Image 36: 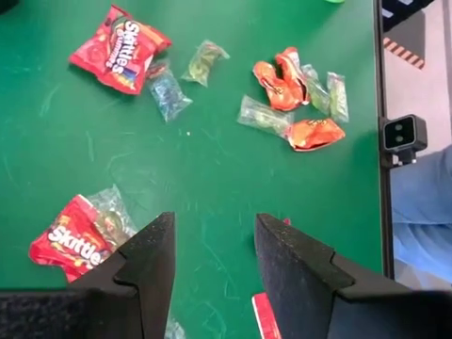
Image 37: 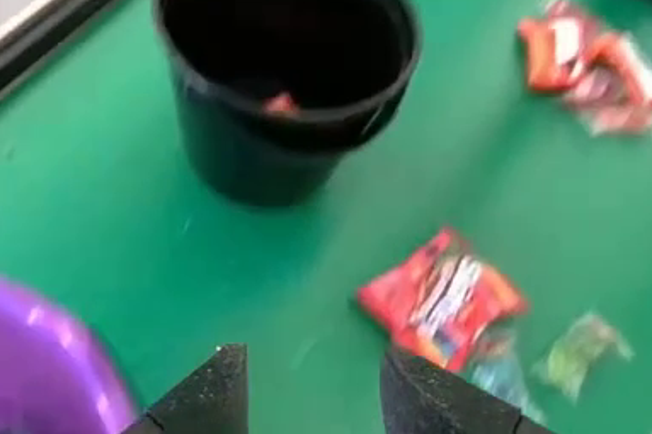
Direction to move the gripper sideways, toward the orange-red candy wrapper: right.
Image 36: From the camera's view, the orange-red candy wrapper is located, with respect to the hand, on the left.
